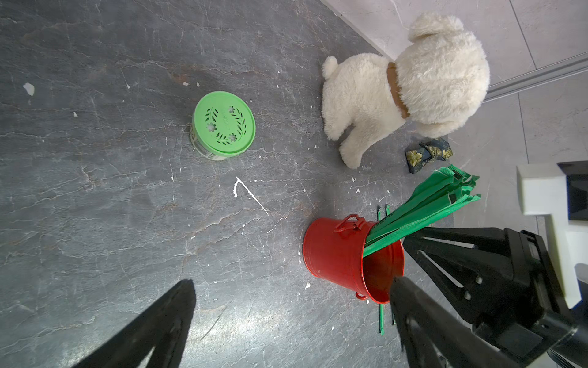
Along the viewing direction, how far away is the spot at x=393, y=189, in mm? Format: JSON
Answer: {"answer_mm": 496}
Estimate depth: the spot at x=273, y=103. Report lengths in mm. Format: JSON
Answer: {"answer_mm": 324}
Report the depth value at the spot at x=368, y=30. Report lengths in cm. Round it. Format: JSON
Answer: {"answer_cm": 51}
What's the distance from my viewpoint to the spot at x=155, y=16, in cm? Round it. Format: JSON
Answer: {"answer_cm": 24}
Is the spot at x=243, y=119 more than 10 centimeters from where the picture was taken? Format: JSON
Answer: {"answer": true}
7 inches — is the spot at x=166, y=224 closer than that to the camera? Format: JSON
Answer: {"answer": false}
